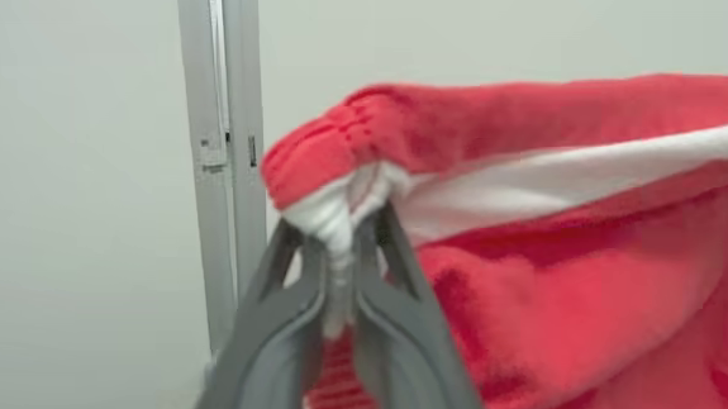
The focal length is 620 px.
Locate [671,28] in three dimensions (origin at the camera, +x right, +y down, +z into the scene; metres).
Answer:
(0.438, -0.253, 0.906)

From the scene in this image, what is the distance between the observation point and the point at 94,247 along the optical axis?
0.64 meters

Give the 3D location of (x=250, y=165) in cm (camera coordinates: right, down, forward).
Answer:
(-12.8, -4.5, 68.8)

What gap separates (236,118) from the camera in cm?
67.0

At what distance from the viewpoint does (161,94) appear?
0.63 m

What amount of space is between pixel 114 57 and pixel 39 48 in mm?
69

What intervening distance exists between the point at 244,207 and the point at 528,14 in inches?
16.96

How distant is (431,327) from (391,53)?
2.228 ft

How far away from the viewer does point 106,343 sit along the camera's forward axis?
0.68 meters

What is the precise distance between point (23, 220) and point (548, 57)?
660 millimetres

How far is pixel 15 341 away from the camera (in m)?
0.63

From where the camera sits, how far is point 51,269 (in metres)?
0.63

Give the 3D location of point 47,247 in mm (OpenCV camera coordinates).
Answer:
(-327, 45, 620)

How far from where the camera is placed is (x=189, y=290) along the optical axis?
703 mm

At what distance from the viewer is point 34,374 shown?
2.137 ft

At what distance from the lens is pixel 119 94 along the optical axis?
610 mm
